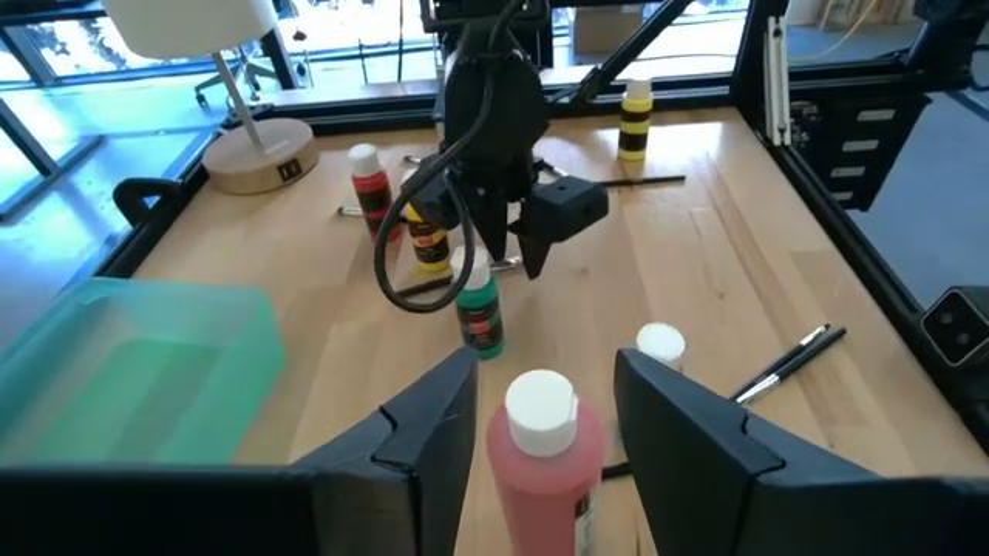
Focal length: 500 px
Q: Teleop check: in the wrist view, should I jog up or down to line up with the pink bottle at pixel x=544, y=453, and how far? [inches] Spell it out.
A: Down: three inches.
